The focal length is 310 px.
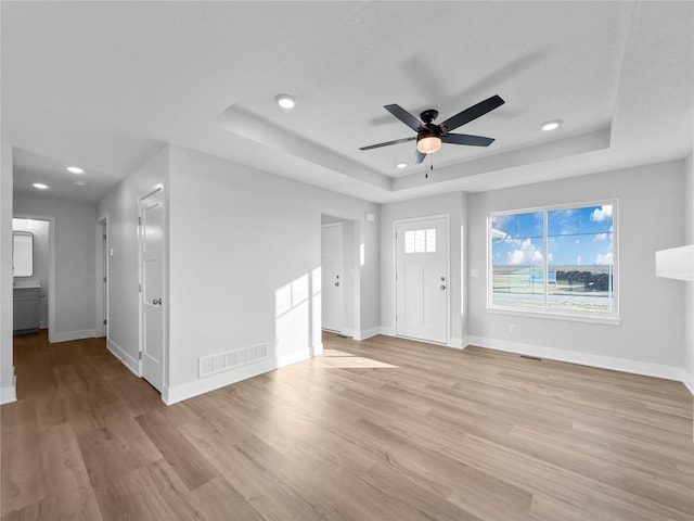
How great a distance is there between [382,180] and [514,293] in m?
2.60

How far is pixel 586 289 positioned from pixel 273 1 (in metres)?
4.62

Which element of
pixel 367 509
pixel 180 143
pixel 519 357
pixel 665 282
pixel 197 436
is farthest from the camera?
pixel 519 357

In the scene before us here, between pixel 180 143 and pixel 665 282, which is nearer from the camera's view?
pixel 180 143

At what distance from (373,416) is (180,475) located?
1.47 m

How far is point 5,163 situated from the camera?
9.45 ft

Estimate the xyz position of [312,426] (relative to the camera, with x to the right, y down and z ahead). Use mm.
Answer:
(-279, 1351, 2506)

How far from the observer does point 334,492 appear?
181cm

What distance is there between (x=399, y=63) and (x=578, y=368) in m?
4.04

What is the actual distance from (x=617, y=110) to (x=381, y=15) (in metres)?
2.06

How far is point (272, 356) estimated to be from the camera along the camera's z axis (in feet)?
12.4

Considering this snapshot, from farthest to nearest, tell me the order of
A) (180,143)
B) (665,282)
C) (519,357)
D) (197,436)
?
(519,357) → (665,282) → (180,143) → (197,436)

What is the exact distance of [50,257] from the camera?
5059 mm

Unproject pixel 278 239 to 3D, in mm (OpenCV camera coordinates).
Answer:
(-867, -266, 3861)

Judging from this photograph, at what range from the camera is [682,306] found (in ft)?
11.1

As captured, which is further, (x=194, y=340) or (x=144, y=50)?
(x=194, y=340)

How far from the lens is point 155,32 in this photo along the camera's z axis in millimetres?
1610

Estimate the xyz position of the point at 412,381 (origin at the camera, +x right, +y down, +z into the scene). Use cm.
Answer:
(74, 136, 344)

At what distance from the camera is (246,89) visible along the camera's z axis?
6.97ft

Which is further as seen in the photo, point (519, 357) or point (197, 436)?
point (519, 357)

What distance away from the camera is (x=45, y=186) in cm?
439

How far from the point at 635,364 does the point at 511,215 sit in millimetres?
2347

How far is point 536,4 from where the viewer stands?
5.33 feet
